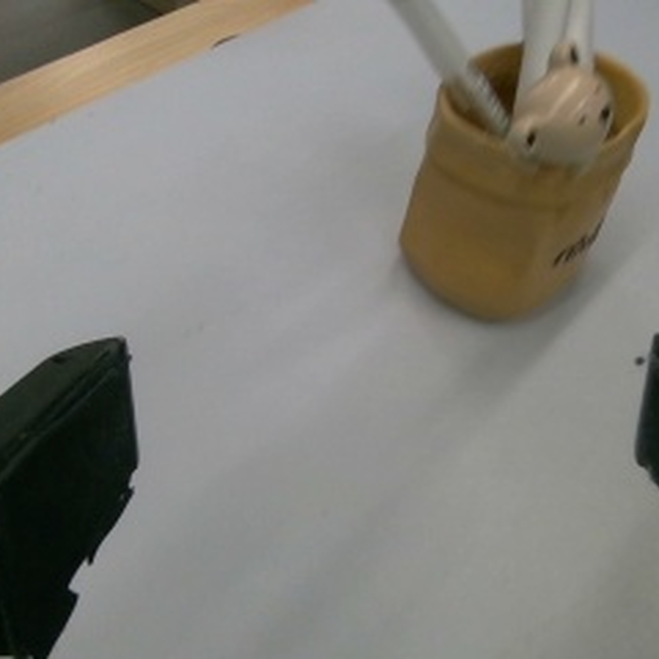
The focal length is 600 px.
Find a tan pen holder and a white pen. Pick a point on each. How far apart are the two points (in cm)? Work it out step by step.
Tan pen holder: pixel (503, 215), depth ≈ 20.3 cm
White pen: pixel (470, 89), depth ≈ 20.9 cm
Gap across the image ≈ 4.7 cm
Depth gap = 20.9 - 20.3 = 0.6 cm
Straight-line distance = √(gap across the image² + depth gap²) = √(4.7² + 0.6²) = 4.7 cm
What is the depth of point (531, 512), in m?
0.196
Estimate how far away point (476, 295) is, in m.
0.229
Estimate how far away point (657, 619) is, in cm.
17.6
